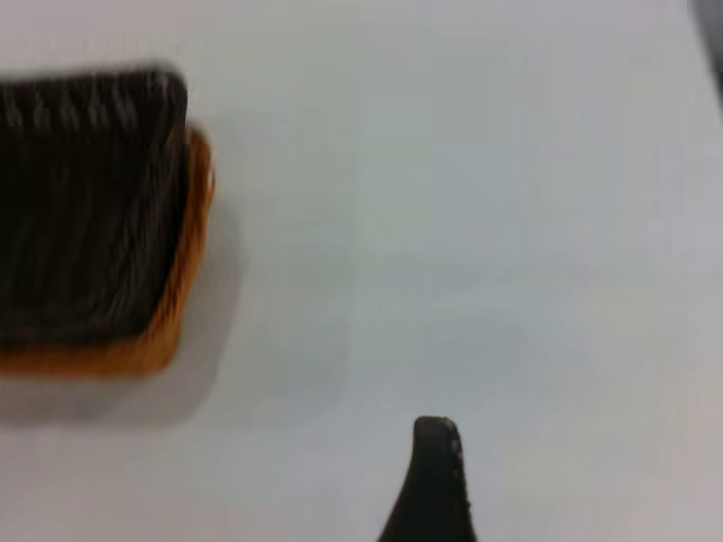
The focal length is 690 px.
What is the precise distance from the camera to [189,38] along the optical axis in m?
0.660

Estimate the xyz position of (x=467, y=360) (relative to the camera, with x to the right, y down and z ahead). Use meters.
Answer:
(0.081, 0.061, 0.498)

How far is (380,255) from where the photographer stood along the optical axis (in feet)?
1.778

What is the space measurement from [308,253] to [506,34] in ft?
0.962

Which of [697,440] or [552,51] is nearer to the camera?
[697,440]

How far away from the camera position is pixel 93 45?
66.0 centimetres

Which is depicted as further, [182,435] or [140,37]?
[140,37]

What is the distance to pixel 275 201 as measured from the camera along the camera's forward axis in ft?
1.870

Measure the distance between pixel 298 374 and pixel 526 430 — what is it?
6.46 inches

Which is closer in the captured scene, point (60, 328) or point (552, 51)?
point (60, 328)

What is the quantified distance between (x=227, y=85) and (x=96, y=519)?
382 mm

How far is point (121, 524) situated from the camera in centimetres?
45.4

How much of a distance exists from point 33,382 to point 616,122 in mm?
512

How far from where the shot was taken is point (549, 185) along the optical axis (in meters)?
0.568

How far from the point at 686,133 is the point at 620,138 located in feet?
0.181

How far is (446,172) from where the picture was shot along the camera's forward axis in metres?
0.578

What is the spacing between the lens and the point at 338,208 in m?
0.565

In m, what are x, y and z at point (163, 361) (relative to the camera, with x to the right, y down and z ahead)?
(-0.136, 0.060, 0.489)

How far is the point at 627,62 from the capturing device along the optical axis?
627 mm

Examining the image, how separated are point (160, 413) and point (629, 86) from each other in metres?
0.481

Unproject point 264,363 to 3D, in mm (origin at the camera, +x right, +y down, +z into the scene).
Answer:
(-66, 63, 504)
